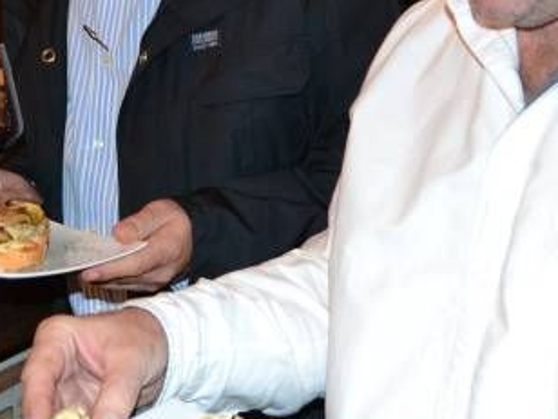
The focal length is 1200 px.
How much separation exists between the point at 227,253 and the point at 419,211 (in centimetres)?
62

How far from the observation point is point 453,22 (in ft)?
4.96

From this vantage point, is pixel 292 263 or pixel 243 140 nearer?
pixel 292 263

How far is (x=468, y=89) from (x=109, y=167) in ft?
3.04

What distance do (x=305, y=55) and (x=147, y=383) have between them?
932mm

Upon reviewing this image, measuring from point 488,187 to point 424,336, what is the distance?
179mm

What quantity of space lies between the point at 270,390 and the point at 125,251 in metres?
0.37

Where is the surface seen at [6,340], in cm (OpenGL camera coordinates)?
(-43, -21, -190)

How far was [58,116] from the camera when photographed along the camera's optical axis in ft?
7.51

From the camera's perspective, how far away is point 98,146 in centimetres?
223

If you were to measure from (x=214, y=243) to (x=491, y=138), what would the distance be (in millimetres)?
670

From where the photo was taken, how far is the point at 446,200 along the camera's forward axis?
1392mm

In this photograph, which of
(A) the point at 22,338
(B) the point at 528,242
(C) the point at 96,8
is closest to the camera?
(B) the point at 528,242

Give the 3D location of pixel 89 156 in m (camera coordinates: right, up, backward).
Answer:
(-0.36, 0.10, -2.24)

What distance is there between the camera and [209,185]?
214cm

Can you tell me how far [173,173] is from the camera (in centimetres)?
215

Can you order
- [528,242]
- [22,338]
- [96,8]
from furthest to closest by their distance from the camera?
1. [96,8]
2. [22,338]
3. [528,242]

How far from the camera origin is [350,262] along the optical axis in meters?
1.45

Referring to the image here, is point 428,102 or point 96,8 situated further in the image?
point 96,8

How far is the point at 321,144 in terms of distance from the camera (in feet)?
7.45

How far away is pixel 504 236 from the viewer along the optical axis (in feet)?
4.26

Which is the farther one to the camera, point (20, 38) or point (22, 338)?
point (20, 38)

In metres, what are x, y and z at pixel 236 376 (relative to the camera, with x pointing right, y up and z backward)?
(-0.05, -0.20, -1.49)
